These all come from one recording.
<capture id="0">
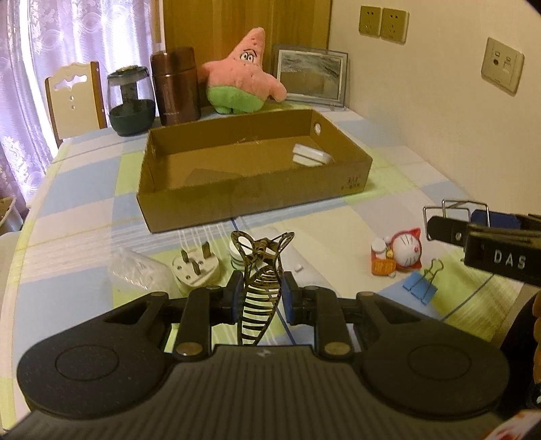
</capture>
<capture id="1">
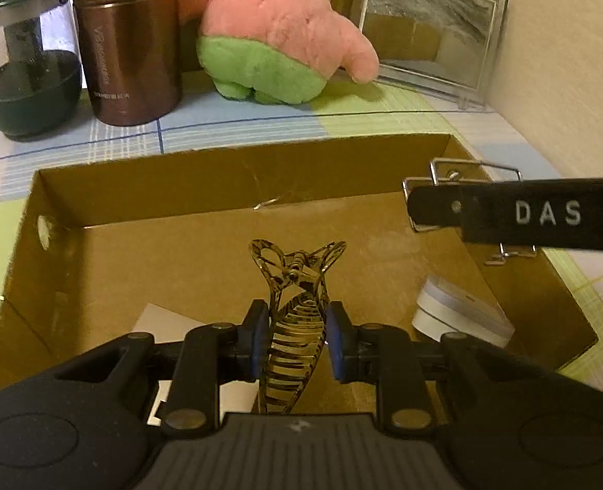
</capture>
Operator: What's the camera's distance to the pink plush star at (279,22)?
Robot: 32.3 centimetres
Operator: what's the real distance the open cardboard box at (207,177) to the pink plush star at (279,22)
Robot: 17.7 centimetres
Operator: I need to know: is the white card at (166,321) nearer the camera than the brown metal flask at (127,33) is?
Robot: Yes
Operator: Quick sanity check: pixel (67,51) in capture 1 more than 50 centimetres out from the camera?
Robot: No
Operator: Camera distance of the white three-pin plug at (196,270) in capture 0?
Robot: 25.0 centimetres
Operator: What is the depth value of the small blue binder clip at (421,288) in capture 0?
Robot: 24.6 centimetres
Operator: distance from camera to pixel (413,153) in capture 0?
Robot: 50.6 centimetres
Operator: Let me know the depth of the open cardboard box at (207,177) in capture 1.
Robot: 27.0 centimetres
